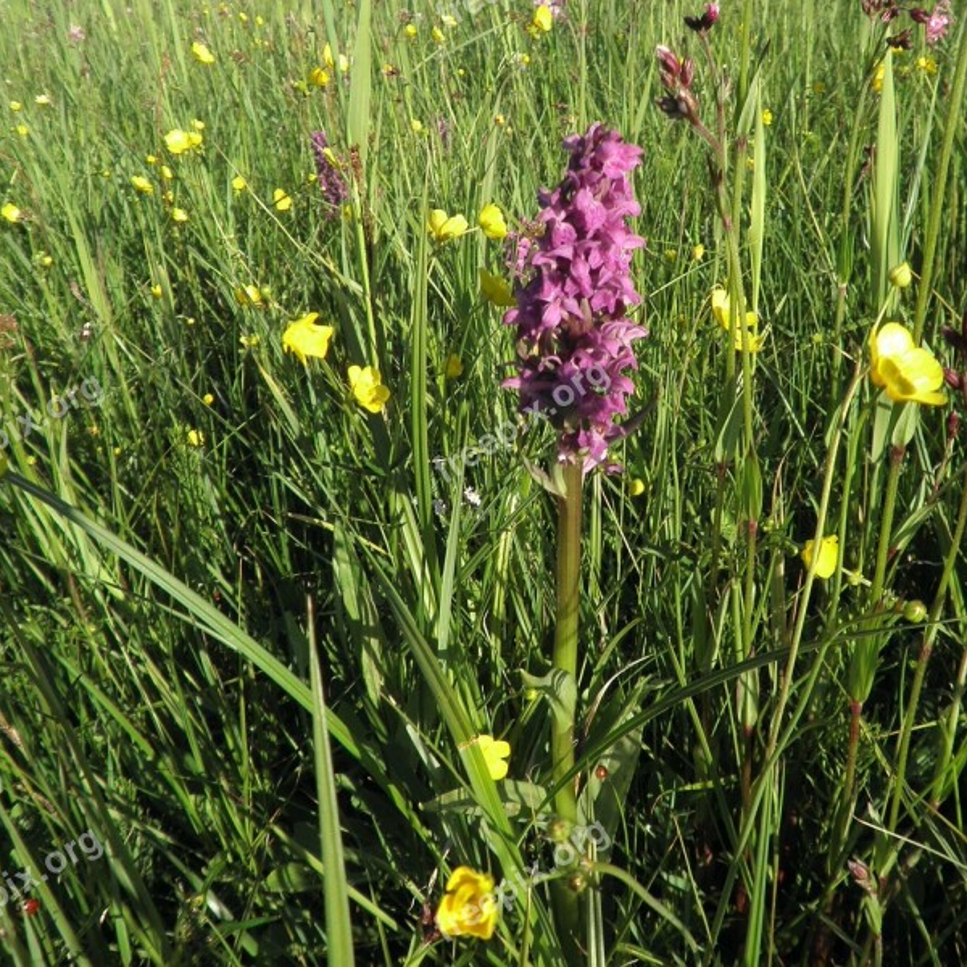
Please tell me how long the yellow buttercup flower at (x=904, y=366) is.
~2.4 centimeters
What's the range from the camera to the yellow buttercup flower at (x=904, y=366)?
~28.5 centimeters
